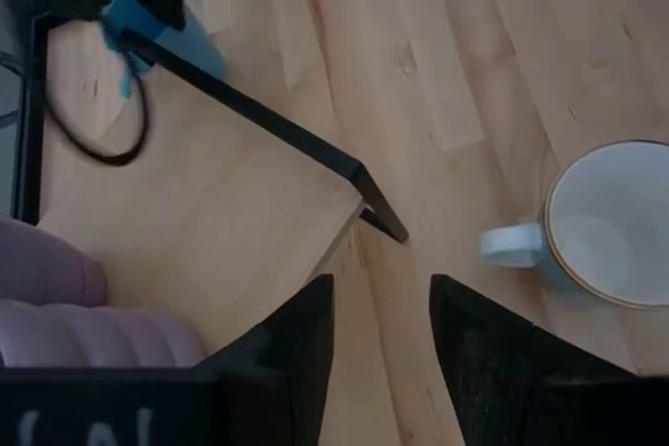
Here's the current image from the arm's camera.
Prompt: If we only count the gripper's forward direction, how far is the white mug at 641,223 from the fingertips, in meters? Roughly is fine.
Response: Looks like 0.13 m.

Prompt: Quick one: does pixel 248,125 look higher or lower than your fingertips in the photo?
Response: In the photo, pixel 248,125 appears higher than the fingertips.

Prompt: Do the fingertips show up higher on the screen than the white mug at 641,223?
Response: No.

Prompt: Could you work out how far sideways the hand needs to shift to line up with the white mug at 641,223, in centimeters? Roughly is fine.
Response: 16 cm to the right or so.

